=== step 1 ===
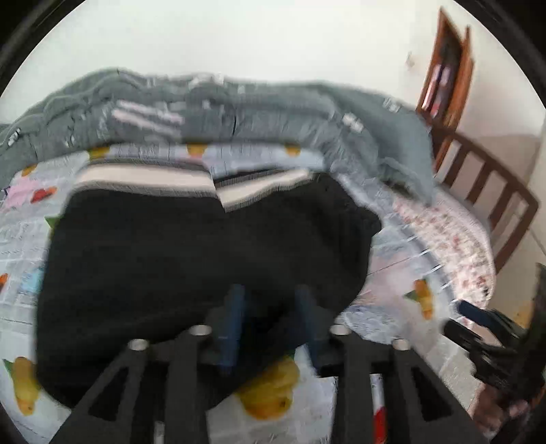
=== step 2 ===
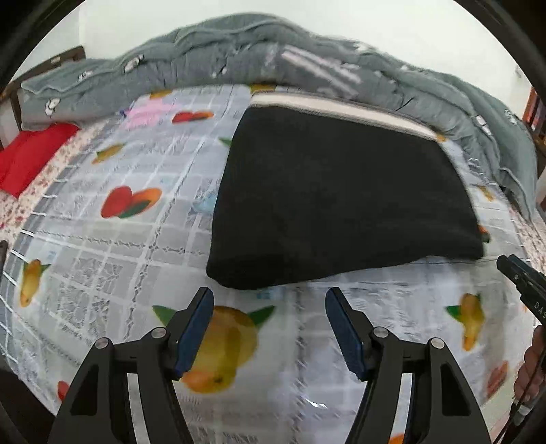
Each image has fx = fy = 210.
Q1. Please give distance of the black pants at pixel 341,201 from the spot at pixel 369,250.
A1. 0.044 meters.

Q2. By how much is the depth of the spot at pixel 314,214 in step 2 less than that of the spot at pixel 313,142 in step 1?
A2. 0.365 meters.

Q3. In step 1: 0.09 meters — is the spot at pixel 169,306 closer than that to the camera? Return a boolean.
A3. False

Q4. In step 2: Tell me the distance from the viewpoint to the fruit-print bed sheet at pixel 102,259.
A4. 0.146 meters.

